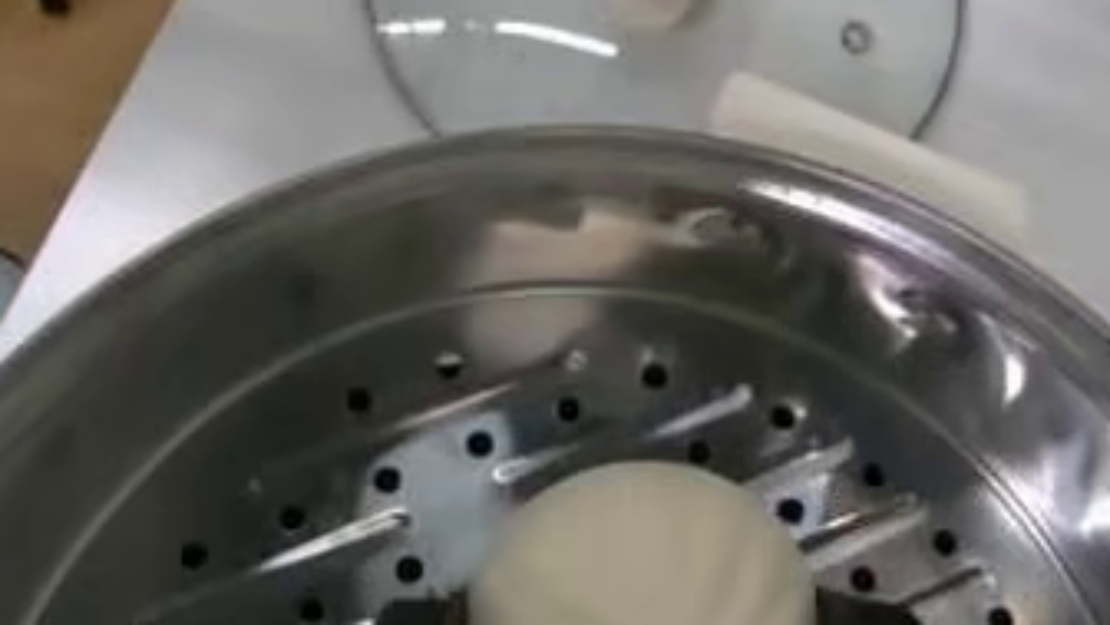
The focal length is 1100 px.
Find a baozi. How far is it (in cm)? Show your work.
Position in the image: (635, 596)
Edges: (470, 590), (814, 590)
Apparent size = 814 - 470 = 344 px
Physical size ≈ 7.5 cm
Depth = focal length · physical size / apparent size = 1100 · 7.5 / 344 = 24.0 cm
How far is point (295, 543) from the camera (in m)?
0.265
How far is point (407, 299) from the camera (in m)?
0.281
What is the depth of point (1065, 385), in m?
0.234
